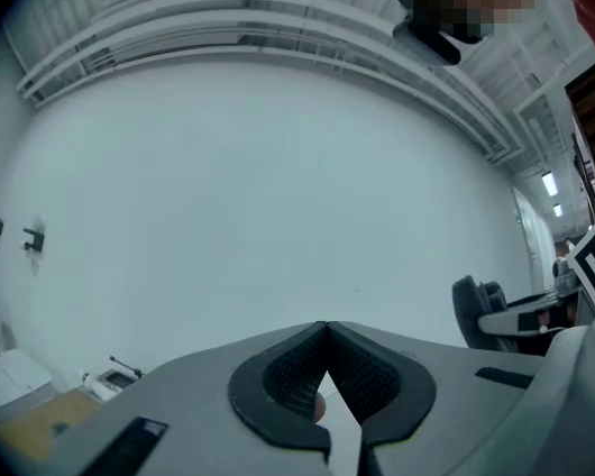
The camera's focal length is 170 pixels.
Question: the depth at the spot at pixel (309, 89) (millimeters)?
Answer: Estimated at 910 millimeters.

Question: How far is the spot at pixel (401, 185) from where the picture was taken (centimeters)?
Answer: Somewhere near 79.1 centimeters.

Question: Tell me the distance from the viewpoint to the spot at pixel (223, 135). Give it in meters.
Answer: The spot at pixel (223, 135) sits about 0.717 meters away.

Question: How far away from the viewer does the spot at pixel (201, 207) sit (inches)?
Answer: Around 24.0 inches.

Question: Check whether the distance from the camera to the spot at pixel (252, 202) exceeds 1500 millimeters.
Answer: no

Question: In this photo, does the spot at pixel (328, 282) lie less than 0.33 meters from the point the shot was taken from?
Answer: no

